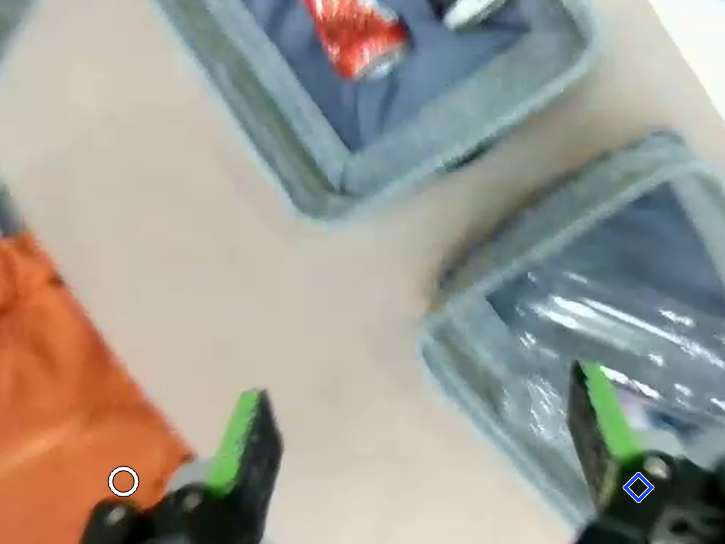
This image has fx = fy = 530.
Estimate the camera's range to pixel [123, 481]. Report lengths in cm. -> 58.4
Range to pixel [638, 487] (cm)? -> 8.5
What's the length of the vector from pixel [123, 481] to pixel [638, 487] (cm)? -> 64.8
